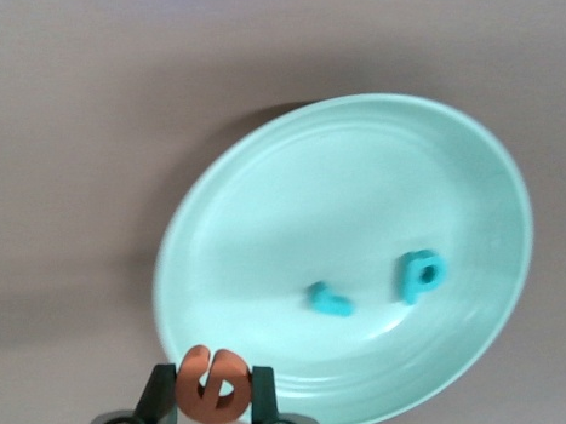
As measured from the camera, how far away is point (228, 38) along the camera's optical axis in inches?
8.28

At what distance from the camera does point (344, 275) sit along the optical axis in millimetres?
267

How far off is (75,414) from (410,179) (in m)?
0.236

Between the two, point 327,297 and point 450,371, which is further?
point 450,371

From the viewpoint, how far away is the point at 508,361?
329mm

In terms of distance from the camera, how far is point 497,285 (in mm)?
274

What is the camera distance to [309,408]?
284 mm

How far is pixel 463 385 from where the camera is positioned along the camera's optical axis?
329mm

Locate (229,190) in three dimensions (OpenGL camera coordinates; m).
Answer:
(-0.026, 0.010, -0.229)

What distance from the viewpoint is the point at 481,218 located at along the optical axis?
10.46 inches

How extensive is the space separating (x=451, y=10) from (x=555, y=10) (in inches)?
2.18

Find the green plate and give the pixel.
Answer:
[256,210]

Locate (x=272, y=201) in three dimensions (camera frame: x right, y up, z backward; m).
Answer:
(-0.006, 0.005, -0.239)

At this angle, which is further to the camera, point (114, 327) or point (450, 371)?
point (450, 371)

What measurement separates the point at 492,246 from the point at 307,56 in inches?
5.83

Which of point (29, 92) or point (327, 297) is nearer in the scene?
point (29, 92)

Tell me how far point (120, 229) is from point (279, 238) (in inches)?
3.22

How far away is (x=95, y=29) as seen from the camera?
0.644 feet
